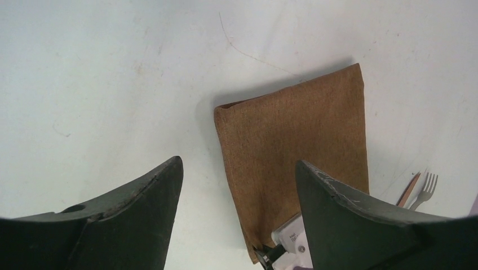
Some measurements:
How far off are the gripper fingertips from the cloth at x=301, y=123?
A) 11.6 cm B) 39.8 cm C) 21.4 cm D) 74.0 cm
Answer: C
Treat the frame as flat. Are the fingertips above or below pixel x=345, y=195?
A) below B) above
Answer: B
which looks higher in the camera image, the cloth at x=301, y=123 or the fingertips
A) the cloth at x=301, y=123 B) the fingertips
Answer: A
